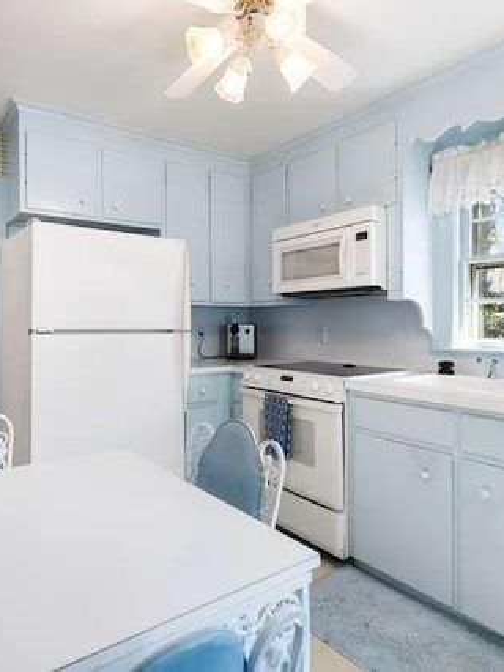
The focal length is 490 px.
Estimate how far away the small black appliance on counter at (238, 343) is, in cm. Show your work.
Edges: (240, 322), (240, 359)
Physical size ≈ 28.2 cm
Size in the image = 359 - 322 = 37 px
Distance = focal length · physical size / size in the image = 490 · 28.2 / 37 = 373.5 cm
